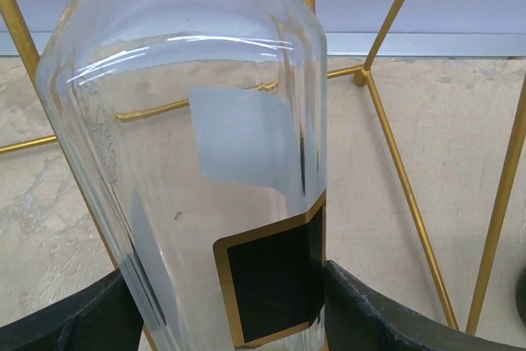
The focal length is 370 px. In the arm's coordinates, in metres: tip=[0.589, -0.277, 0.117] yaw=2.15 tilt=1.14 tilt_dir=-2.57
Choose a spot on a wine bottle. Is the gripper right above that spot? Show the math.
Wine bottle: at (210, 153)
Where the gripper would land: (233, 267)
Error right in the picture ≈ -0.005 m
Error up in the picture ≈ 0.019 m
Picture right, in the arm's axes = (cos(yaw), sin(yaw)) = (cos(2.15), sin(2.15)) = (-0.547, 0.837)
Picture up, in the arm's axes = (-sin(yaw), cos(yaw)) = (-0.837, -0.547)
Move = error right × picture right + error up × picture up = -0.005 × (-0.547, 0.837) + 0.019 × (-0.837, -0.547) = (-0.013, -0.015) m
New position = tip + move = (0.589, -0.277) + (-0.013, -0.015) = (0.576, -0.292) m
Distance to move = √((-0.013)² + (-0.015)²) = 0.01985 m
Lined up (within 0.02 m)? 0.01985 < 0.02, so yes
